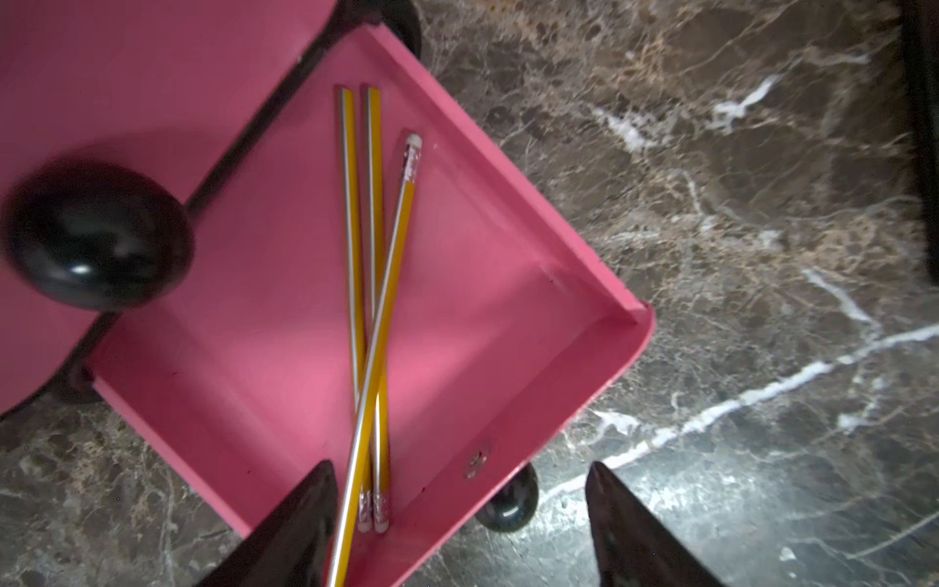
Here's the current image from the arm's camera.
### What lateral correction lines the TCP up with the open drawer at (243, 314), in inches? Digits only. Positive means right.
-4.1

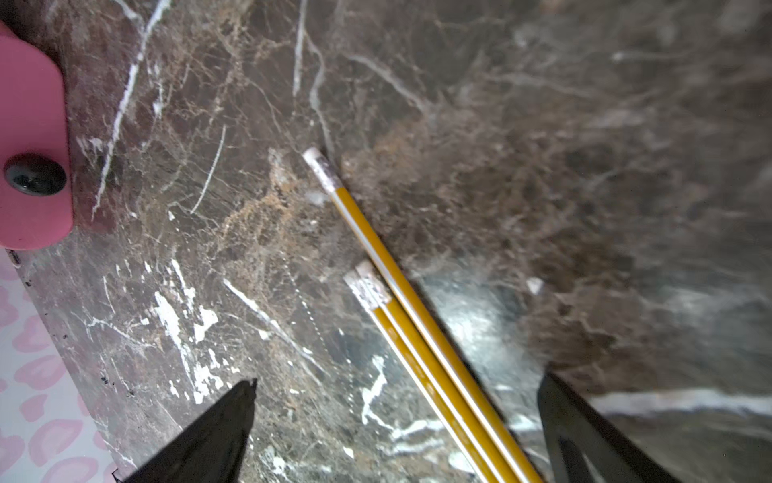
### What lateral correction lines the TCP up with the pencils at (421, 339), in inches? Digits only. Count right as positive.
0.5

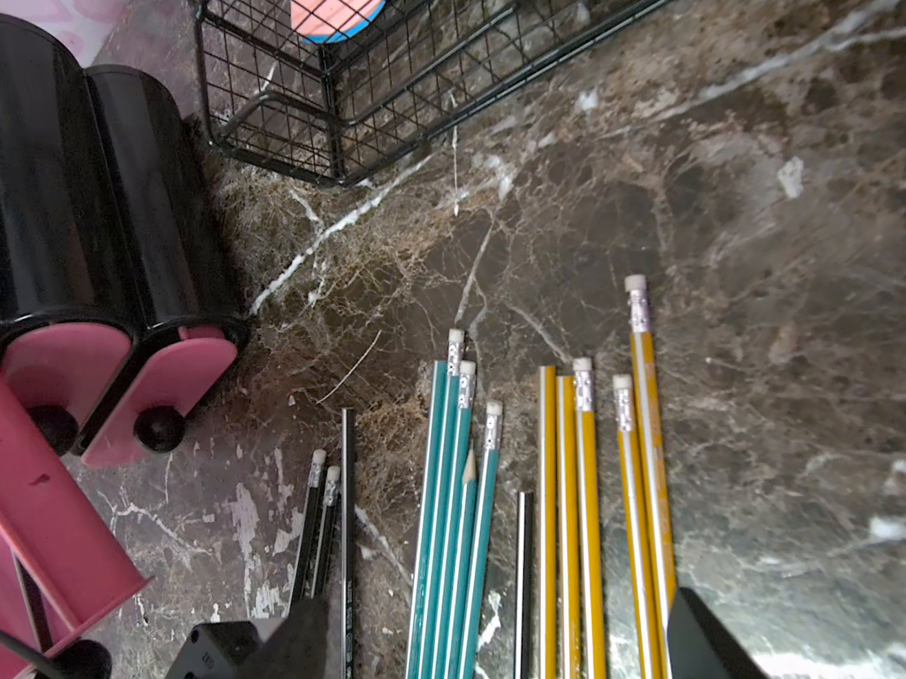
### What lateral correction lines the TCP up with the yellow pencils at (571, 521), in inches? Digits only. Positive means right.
1.4

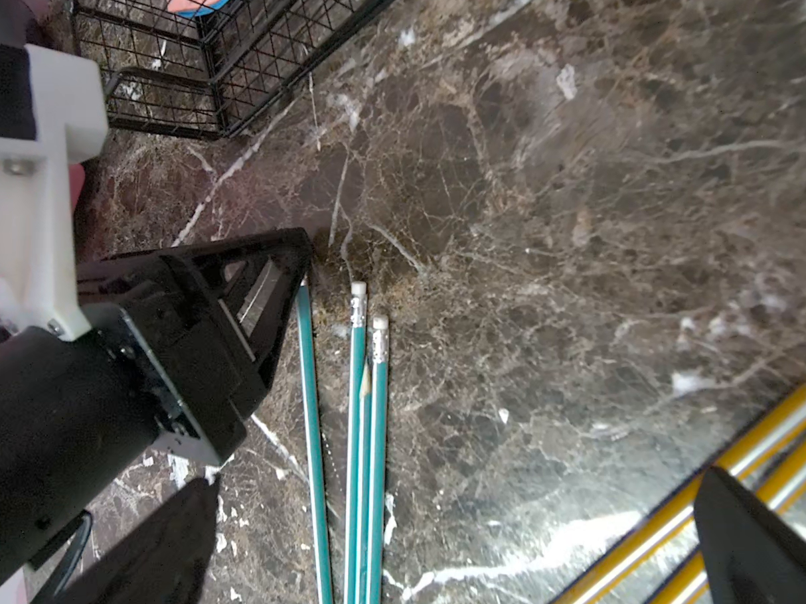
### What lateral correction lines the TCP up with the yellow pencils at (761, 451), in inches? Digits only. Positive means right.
3.6

